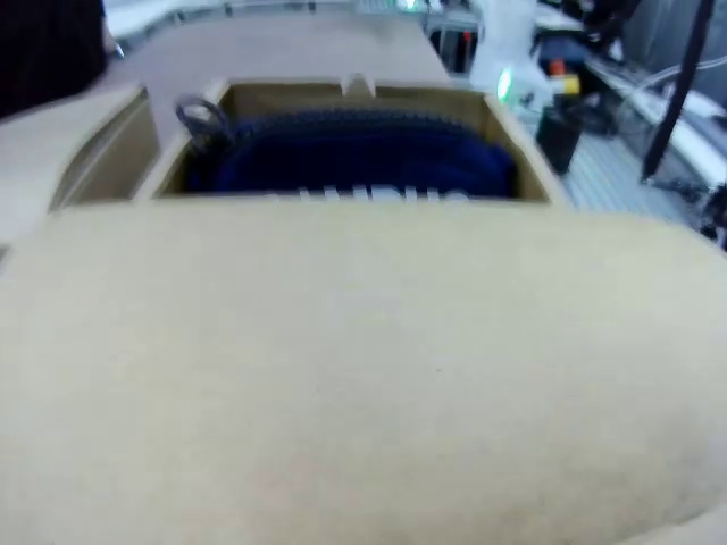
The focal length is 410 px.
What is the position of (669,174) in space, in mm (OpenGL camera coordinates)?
(622, 212, -655)

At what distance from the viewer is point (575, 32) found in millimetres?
1544

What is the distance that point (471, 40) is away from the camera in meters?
1.76

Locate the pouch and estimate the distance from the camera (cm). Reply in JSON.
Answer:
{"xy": [364, 165], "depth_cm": 26.5}

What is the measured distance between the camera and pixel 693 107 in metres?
0.78

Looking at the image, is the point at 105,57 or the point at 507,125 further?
the point at 105,57

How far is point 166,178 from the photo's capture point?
214mm

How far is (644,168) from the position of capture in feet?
1.59

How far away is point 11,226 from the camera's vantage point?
0.560 feet

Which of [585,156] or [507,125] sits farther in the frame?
[585,156]

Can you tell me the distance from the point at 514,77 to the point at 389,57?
11.74 inches

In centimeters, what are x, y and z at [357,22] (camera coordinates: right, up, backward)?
(-1.4, 56.0, -78.0)

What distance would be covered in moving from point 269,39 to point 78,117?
20.97 inches

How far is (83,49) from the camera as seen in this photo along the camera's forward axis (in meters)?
0.49

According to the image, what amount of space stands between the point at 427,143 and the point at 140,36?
1129 millimetres

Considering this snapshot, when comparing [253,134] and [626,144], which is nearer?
[253,134]

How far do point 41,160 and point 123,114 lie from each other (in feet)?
0.25

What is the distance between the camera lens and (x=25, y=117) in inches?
10.21
